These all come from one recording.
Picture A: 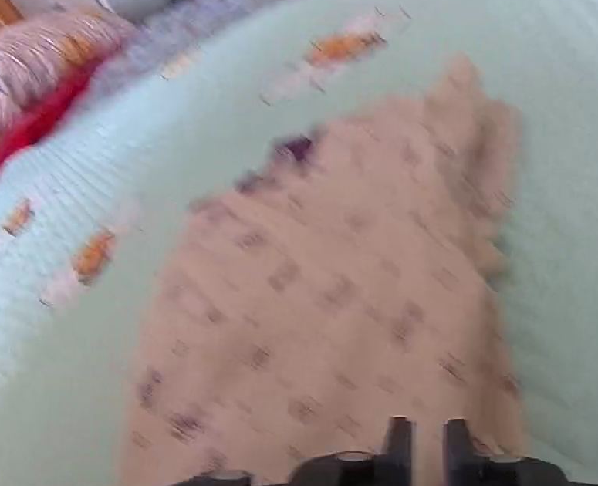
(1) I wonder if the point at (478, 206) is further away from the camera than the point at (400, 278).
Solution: Yes.
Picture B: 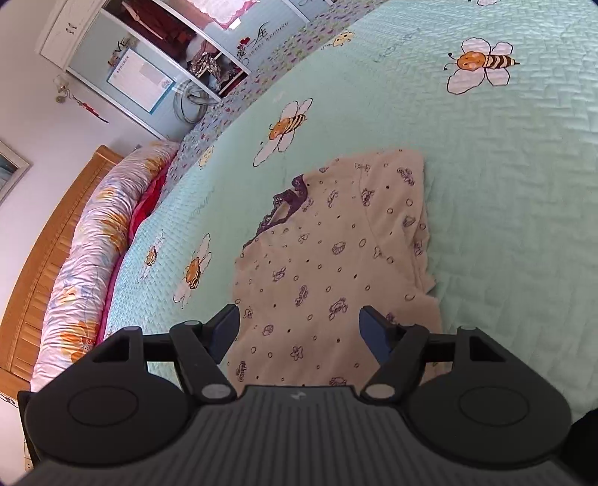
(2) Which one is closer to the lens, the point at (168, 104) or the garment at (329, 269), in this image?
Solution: The garment at (329, 269).
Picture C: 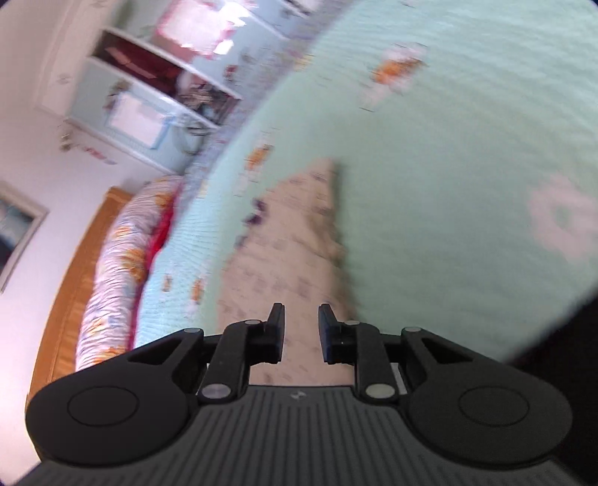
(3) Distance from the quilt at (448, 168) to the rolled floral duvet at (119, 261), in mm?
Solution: 1327 mm.
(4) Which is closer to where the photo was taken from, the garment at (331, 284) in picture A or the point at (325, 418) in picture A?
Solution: The point at (325, 418) in picture A.
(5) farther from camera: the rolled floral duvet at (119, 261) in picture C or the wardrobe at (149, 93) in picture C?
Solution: The wardrobe.
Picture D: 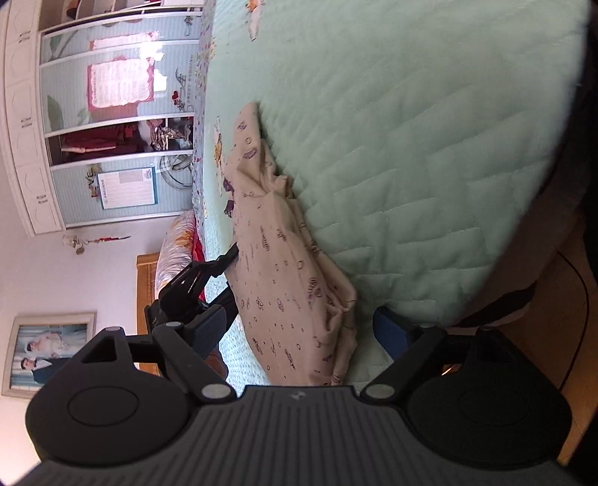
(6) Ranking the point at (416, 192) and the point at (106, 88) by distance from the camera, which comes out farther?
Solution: The point at (106, 88).
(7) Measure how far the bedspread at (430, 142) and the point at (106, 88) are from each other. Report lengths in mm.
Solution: 2606 mm.
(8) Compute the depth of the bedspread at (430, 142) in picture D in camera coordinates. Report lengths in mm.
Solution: 83 mm.
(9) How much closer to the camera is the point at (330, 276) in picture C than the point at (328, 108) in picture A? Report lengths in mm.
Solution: 249 mm.
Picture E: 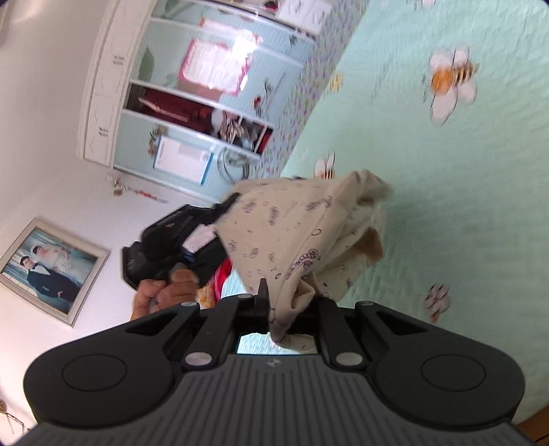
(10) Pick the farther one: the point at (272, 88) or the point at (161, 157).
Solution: The point at (161, 157).
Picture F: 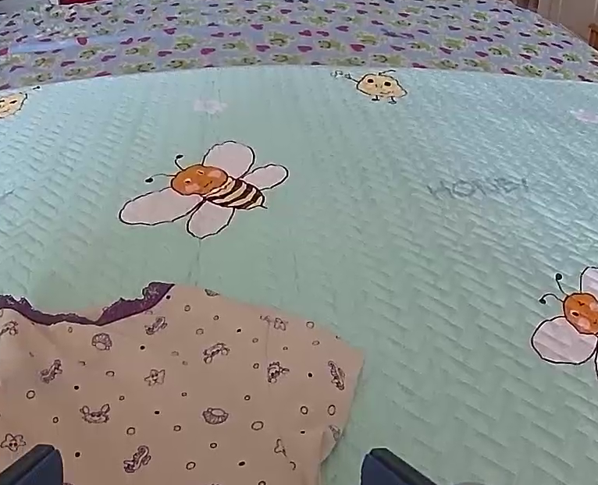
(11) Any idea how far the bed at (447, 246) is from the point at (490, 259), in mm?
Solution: 40 mm.
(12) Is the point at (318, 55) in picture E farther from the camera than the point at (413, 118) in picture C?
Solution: Yes.
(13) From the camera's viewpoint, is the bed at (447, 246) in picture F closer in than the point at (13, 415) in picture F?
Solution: No.
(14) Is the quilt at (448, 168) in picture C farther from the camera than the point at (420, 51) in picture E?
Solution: No.
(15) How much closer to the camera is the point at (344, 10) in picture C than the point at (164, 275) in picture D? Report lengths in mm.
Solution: 658 mm.
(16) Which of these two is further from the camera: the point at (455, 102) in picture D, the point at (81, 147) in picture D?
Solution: The point at (81, 147) in picture D.
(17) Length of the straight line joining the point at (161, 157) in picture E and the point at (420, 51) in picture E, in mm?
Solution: 2697 mm.
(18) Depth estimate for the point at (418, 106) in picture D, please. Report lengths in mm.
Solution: 84 mm.
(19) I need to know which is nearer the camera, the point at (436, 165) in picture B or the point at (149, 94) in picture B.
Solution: The point at (436, 165) in picture B.
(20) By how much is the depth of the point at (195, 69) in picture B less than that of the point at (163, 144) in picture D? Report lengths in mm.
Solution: 294 mm.
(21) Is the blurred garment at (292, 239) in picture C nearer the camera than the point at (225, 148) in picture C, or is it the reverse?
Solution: The blurred garment at (292, 239) in picture C.
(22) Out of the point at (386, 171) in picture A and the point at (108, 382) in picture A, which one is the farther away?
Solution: The point at (108, 382) in picture A.
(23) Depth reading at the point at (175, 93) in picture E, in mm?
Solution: 2117 mm.
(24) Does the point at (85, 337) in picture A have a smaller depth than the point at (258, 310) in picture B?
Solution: No.
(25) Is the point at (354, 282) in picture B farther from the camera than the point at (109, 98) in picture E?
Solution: No.
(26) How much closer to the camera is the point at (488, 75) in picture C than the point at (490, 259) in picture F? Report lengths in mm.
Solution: 310 mm.
